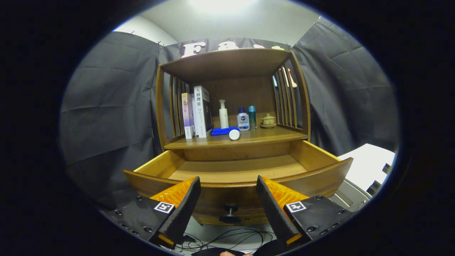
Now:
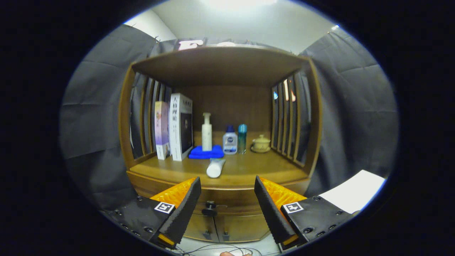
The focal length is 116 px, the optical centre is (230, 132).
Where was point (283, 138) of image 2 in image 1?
[285, 116]
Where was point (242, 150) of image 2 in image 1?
[254, 126]
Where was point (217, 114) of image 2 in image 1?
[230, 100]
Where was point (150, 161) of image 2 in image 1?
[179, 141]
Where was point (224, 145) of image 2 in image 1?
[238, 123]
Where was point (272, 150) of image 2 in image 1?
[278, 126]
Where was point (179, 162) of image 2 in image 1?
[204, 138]
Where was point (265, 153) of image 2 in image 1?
[273, 128]
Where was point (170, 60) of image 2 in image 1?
[187, 62]
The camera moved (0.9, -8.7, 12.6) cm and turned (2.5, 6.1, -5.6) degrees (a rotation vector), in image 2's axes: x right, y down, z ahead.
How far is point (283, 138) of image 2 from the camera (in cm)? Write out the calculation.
Same point in image 1: (285, 116)
Lens distortion: too large to triangulate
Depth by eye ≈ 45.9 cm
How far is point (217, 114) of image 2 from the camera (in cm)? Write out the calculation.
Same point in image 1: (230, 100)
Lens distortion: too large to triangulate
Depth by eye ≈ 58.0 cm
